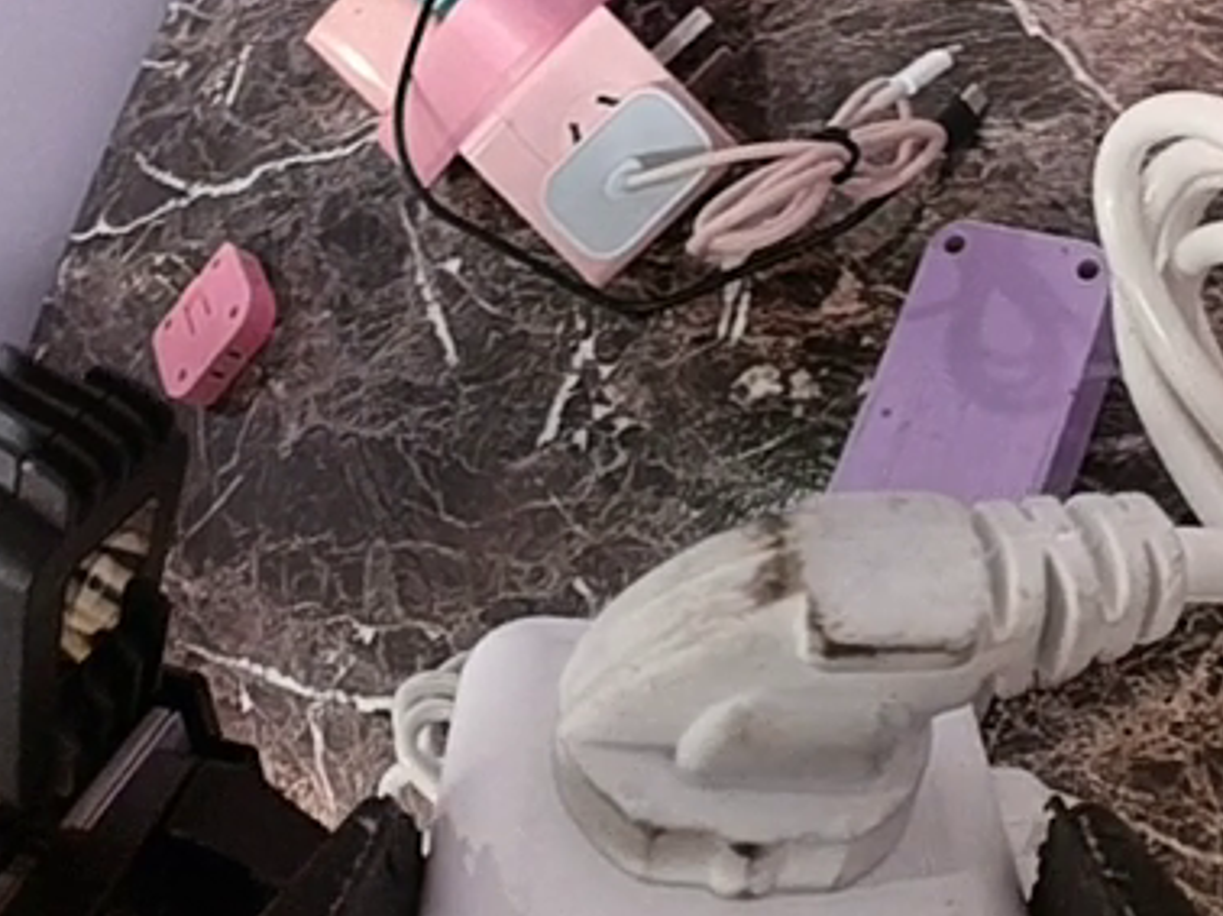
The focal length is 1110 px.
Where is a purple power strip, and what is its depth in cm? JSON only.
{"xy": [994, 380], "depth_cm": 25.5}
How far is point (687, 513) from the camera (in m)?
0.322
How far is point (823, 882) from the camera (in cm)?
8.2
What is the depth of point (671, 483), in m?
0.329
